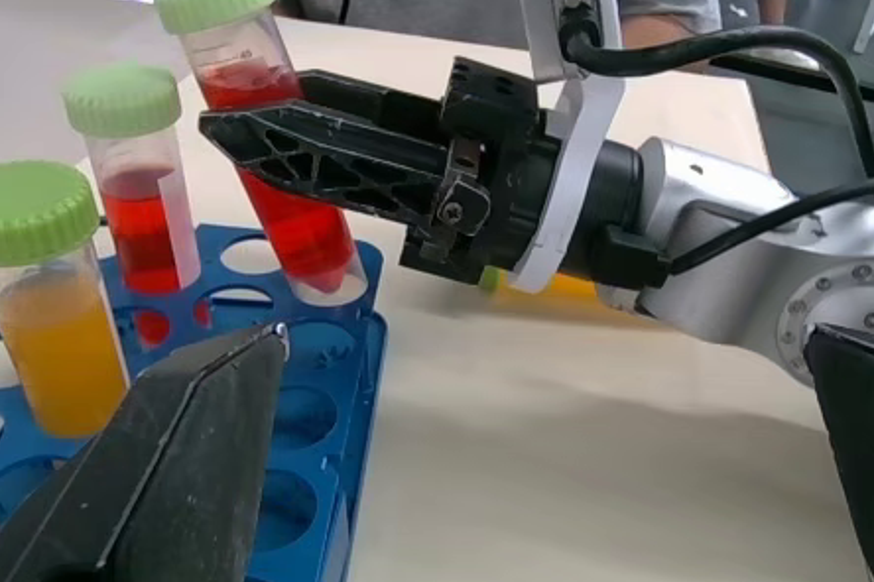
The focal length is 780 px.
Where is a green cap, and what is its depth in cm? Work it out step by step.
Position in the image: (124, 101)
Edges: (66, 106), (177, 94)
Size in pixels = √((177 - 66)² + (106 - 94)²) = 112 px
True size ≈ 3.3 cm
Depth = focal length × true size / size in pixels = 780 × 3.3 / 112 = 23.0 cm
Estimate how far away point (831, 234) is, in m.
0.248
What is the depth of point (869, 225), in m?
0.255
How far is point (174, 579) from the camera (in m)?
0.068
